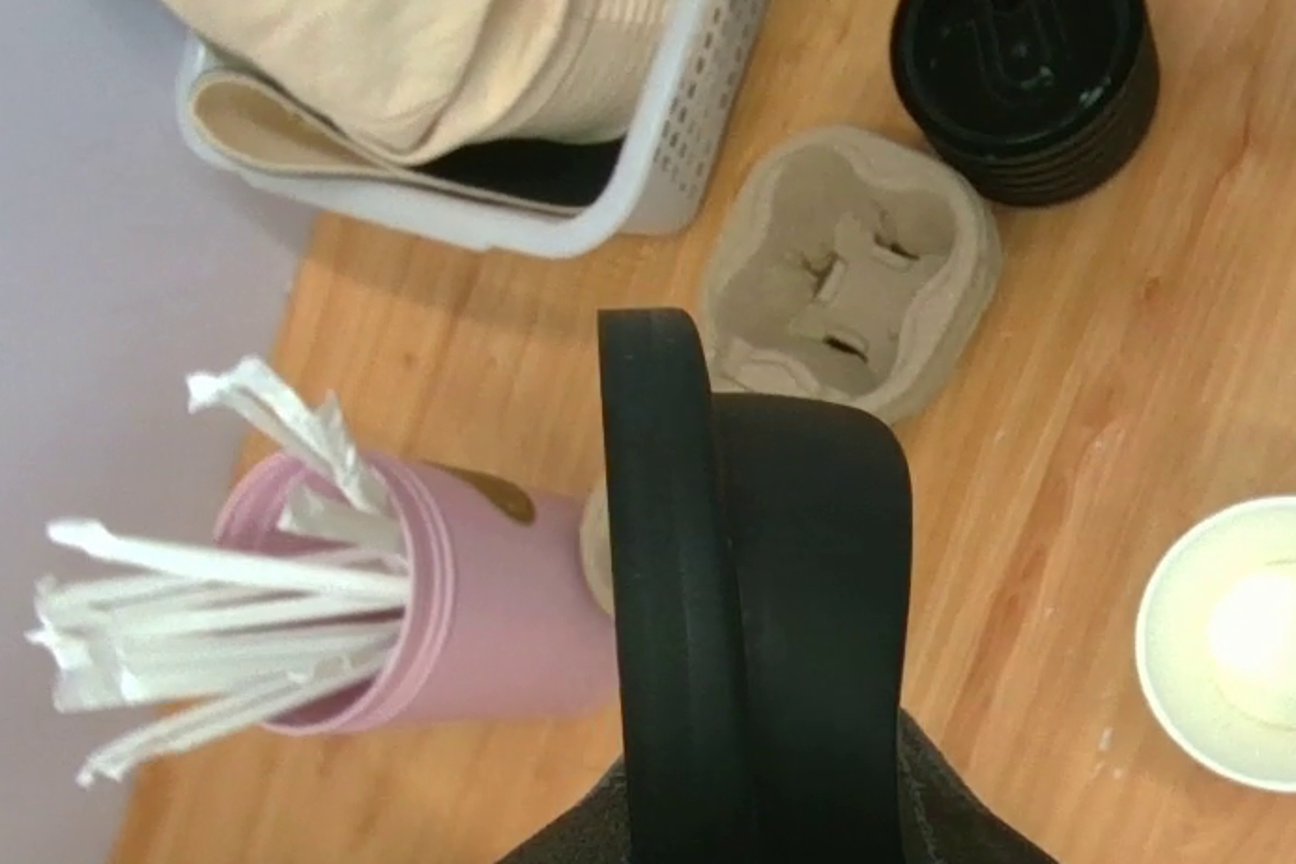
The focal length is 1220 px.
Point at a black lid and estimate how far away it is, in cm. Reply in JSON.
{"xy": [1020, 28], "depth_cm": 43.8}
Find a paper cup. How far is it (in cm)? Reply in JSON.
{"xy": [1293, 612], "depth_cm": 44.3}
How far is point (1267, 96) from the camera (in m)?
0.461
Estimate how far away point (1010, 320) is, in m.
0.498
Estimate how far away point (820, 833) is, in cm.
11.1
